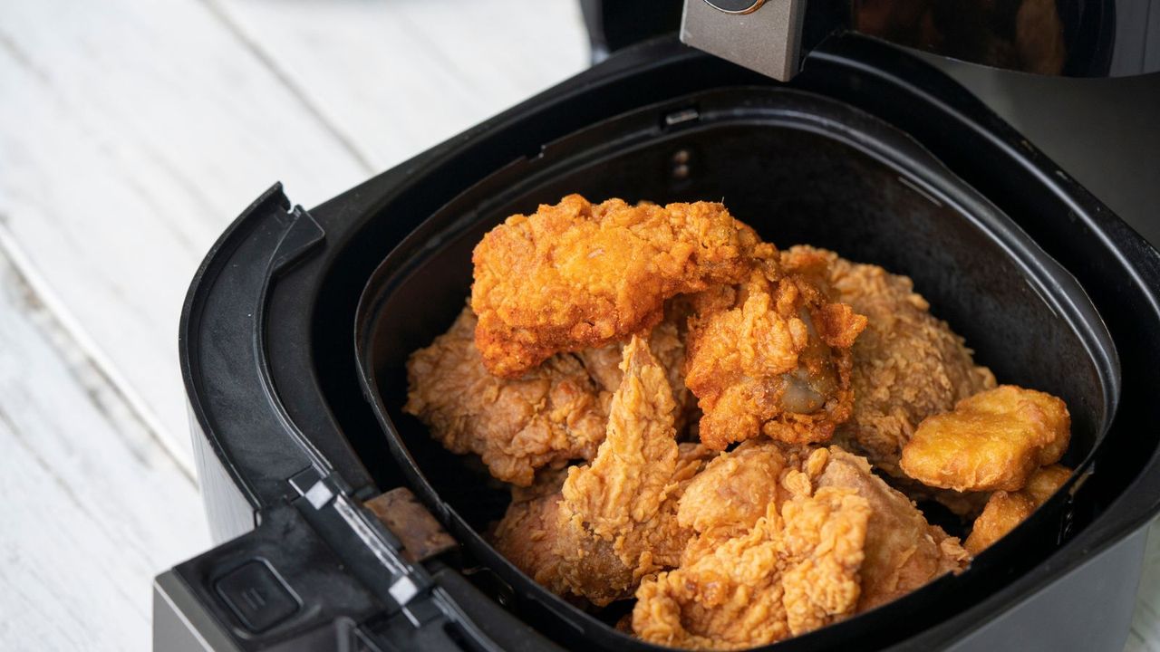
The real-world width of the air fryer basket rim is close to 203 mm.
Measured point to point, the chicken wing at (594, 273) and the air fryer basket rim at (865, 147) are 121 mm apart.
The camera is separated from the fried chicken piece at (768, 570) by 539 mm.
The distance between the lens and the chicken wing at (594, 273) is 574 mm.
